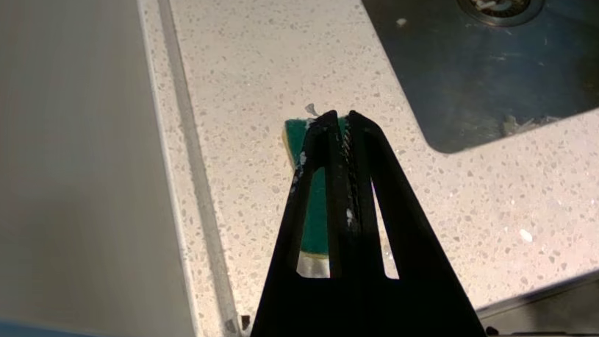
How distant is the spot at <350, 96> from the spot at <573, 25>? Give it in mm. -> 448
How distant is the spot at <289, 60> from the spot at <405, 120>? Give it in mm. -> 99
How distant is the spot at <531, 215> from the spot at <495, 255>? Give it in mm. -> 36
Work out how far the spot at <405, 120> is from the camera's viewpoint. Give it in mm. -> 335
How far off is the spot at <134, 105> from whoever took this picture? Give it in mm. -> 293
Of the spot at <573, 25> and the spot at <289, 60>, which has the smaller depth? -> spot at <289, 60>
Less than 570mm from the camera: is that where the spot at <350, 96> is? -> Yes
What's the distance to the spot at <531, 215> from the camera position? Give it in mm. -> 307
